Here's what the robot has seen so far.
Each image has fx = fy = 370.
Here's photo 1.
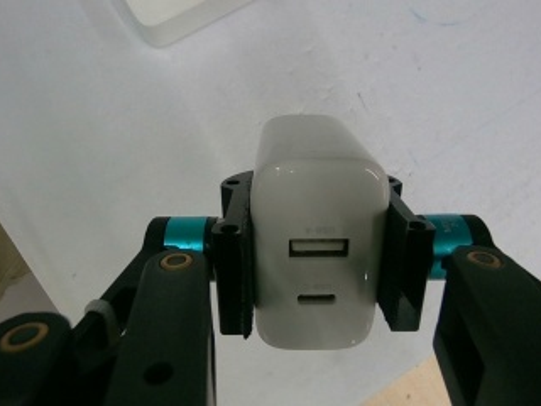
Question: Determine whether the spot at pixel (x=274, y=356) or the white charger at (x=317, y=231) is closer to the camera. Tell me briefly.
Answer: The white charger at (x=317, y=231), by the look of it.

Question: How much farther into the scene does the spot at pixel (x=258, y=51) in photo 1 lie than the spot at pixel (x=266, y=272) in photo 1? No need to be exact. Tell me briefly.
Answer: Around 149 mm, I think.

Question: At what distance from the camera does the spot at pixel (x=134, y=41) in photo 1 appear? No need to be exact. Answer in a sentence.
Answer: It's about 230 mm away.

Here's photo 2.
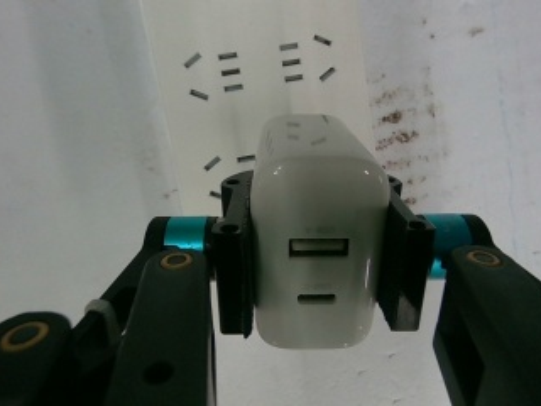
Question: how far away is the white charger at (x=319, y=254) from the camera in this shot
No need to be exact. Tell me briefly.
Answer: Looks like 89 mm.

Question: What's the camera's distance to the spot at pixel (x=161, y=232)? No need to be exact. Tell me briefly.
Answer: About 88 mm.

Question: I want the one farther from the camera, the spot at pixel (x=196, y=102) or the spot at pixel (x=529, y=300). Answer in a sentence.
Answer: That would be the spot at pixel (x=196, y=102).

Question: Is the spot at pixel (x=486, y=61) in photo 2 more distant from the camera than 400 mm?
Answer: no

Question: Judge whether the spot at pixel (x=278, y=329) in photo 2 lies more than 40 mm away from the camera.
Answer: yes

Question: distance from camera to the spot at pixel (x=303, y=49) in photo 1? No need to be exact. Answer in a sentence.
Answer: It's 244 mm away.

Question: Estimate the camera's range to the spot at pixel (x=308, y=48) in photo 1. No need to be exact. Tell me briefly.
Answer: Maybe 245 mm.

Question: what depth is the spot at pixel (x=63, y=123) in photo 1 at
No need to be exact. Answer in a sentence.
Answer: I'd estimate 225 mm.

